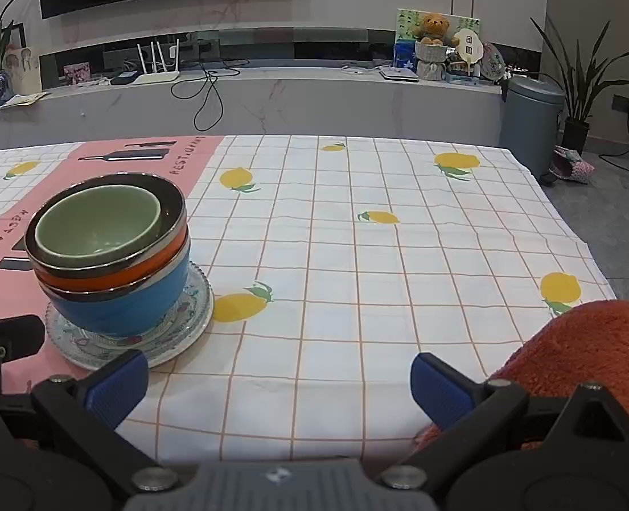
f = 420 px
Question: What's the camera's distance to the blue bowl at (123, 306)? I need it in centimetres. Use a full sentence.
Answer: The blue bowl at (123, 306) appears at a camera distance of 26.9cm.

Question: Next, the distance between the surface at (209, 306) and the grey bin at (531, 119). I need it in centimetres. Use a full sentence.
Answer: The Euclidean distance from the surface at (209, 306) to the grey bin at (531, 119) measures 148.9cm.

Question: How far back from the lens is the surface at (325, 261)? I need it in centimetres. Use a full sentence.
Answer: Seen from the camera, the surface at (325, 261) lies at a depth of 43.7cm.

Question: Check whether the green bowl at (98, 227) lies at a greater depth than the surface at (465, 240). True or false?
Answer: False.

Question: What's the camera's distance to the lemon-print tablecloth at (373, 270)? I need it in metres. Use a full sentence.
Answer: The depth of the lemon-print tablecloth at (373, 270) is 0.428m.

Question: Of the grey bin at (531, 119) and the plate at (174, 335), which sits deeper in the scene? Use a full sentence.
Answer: Measured from the camera, the farther of the grey bin at (531, 119) and the plate at (174, 335) is the grey bin.

